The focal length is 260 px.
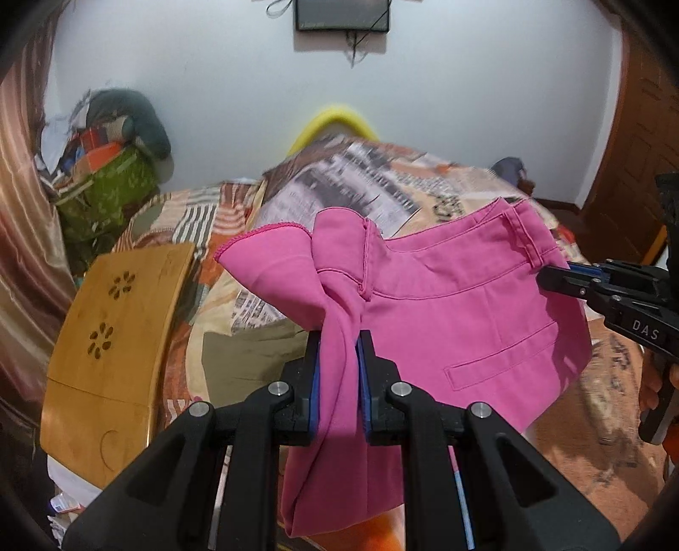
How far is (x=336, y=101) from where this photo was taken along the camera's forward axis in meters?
1.027

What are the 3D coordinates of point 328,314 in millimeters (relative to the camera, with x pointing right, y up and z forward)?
(-5, -17, 109)

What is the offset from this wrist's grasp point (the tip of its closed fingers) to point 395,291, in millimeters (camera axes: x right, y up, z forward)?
(29, 25, 7)

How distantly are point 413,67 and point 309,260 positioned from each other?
1295 millimetres

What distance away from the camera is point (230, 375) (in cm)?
25.5

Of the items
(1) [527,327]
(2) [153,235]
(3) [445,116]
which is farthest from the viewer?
(3) [445,116]

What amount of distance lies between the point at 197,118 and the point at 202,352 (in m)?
1.223

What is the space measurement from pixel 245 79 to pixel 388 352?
1277 mm

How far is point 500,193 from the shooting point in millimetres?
491

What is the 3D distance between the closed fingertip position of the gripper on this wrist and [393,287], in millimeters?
40

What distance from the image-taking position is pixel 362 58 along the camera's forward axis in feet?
2.863

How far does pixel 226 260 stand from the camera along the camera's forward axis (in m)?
0.116

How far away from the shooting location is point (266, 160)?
1.197 meters

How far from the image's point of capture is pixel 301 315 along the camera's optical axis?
0.113 meters

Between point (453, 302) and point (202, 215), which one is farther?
point (202, 215)

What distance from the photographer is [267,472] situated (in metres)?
0.044

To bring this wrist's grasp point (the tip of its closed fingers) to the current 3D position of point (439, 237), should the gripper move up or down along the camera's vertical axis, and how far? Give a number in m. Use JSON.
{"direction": "up", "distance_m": 0.060}

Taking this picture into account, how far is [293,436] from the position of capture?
0.206 feet

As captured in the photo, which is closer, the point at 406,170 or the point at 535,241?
the point at 535,241

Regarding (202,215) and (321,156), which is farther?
(202,215)

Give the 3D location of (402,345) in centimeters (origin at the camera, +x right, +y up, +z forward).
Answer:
(3.1, -3.6, 12.5)

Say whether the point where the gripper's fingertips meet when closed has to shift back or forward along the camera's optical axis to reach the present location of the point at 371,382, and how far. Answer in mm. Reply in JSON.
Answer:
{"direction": "back", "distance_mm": 50}

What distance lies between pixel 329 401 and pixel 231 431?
0.133ft

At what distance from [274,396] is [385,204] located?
415 mm

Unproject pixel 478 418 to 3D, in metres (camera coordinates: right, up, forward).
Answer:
(0.038, -0.041, 0.057)

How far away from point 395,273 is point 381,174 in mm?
379

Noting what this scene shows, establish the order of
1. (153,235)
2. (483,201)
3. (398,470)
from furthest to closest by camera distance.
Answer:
(153,235) > (483,201) > (398,470)
